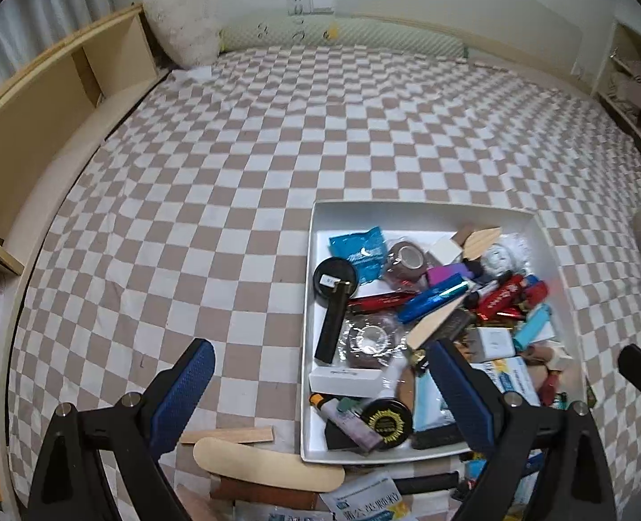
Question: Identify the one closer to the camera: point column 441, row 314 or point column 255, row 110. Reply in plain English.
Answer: Point column 441, row 314.

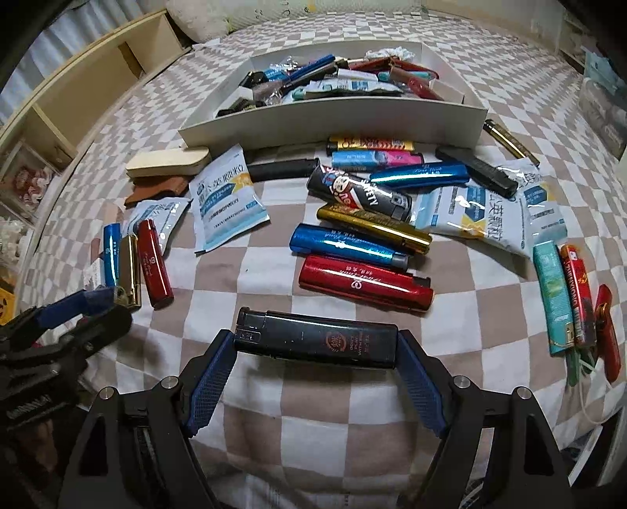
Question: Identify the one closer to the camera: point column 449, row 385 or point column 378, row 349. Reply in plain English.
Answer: Point column 449, row 385.

